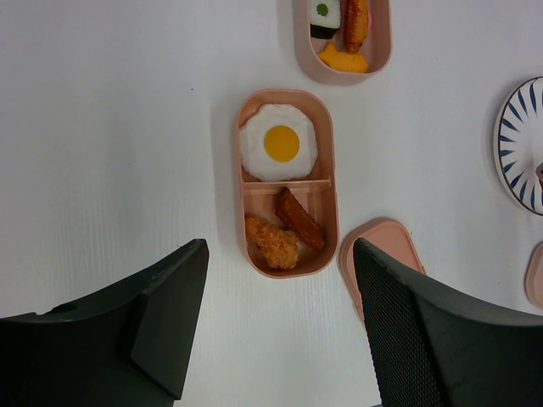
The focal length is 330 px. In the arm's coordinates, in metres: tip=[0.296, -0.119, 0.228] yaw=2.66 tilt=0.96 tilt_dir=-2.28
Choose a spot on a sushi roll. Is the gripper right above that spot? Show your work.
Sushi roll: pixel (325, 13)
Going straight down, the gripper lands at: (219, 232)
Offset right in the picture ≈ 0.110 m
Offset up in the picture ≈ 0.239 m
Picture right, in the arm's axes = (cos(yaw), sin(yaw)) = (cos(2.66), sin(2.66)) = (-0.886, 0.463)
Picture up, in the arm's axes = (-sin(yaw), cos(yaw)) = (-0.463, -0.886)
Move = offset right · picture right + offset up · picture up = 0.110 · (-0.886, 0.463) + 0.239 · (-0.463, -0.886) = (-0.208, -0.161) m
New position = tip + move = (0.296, -0.119) + (-0.208, -0.161) = (0.088, -0.280) m
Length of the move = √((-0.208)² + (-0.161)²) = 0.263 m
Lined up (within 0.02 m)? 0.263 ≥ 0.02, so no
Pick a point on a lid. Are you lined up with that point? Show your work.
Lid: pixel (387, 233)
Going straight down, the gripper lands at: (219, 232)
Offset right in the picture ≈ 0.203 m
Offset up in the picture ≈ -0.004 m
Picture right, in the arm's axes = (cos(yaw), sin(yaw)) = (cos(2.66), sin(2.66)) = (-0.886, 0.463)
Picture up, in the arm's axes = (-sin(yaw), cos(yaw)) = (-0.463, -0.886)
Move = offset right · picture right + offset up · picture up = 0.203 · (-0.886, 0.463) + (-0.004) · (-0.463, -0.886) = (-0.178, 0.098) m
New position = tip + move = (0.296, -0.119) + (-0.178, 0.098) = (0.118, -0.021) m
Length of the move = √((-0.178)² + 0.098²) = 0.203 m
Lined up (within 0.02 m)? 0.203 ≥ 0.02, so no
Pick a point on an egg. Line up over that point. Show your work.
Egg: pixel (277, 142)
Going straight down, the gripper lands at: (219, 232)
Offset right in the picture ≈ 0.060 m
Offset up in the picture ≈ 0.097 m
Picture right, in the arm's axes = (cos(yaw), sin(yaw)) = (cos(2.66), sin(2.66)) = (-0.886, 0.463)
Picture up, in the arm's axes = (-sin(yaw), cos(yaw)) = (-0.463, -0.886)
Move = offset right · picture right + offset up · picture up = 0.060 · (-0.886, 0.463) + 0.097 · (-0.463, -0.886) = (-0.098, -0.058) m
New position = tip + move = (0.296, -0.119) + (-0.098, -0.058) = (0.198, -0.177) m
Length of the move = √((-0.098)² + (-0.058)²) = 0.114 m
Lined up already (within 0.02 m)? 0.114 ≥ 0.02, so no
